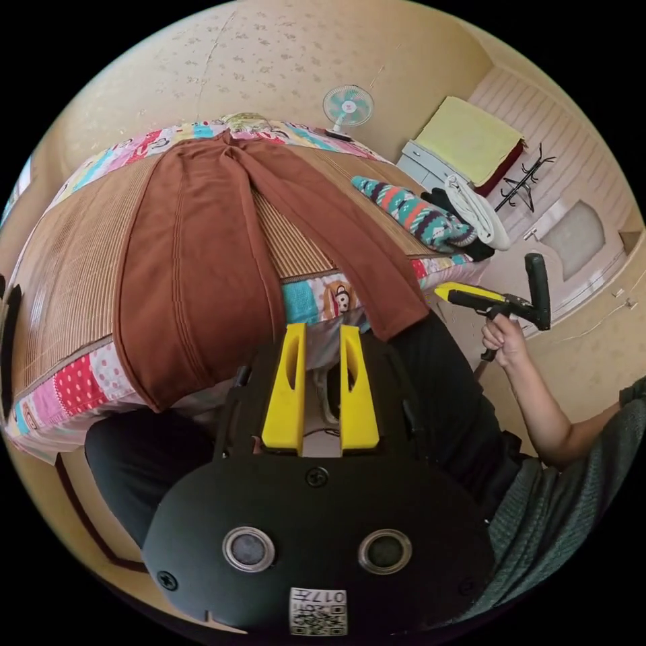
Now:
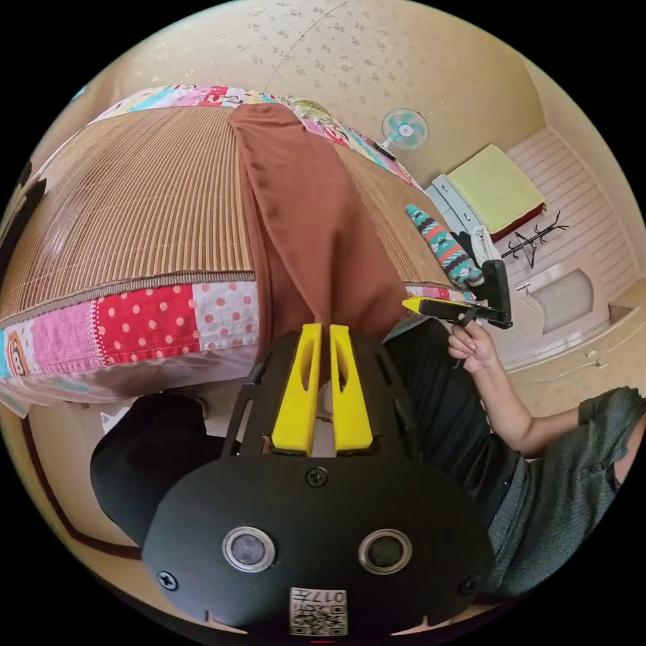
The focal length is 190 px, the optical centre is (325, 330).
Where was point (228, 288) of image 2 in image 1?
[104, 351]
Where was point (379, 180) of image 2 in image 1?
[318, 164]
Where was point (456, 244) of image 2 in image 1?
[421, 202]
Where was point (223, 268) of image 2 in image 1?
[101, 334]
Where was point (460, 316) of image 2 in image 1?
moved
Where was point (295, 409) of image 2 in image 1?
moved
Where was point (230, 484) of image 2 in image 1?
on the gripper
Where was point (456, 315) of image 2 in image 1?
moved
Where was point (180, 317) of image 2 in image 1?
[86, 380]
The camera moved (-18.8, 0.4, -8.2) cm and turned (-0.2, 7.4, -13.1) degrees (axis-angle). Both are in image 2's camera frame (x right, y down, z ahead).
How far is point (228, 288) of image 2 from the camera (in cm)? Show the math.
Same point in image 1: (104, 351)
Lens distortion: too large to triangulate
Depth ≈ 18.0 cm
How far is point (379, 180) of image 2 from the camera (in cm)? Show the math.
Same point in image 1: (318, 164)
Lens distortion: too large to triangulate
Depth ≈ 65.2 cm
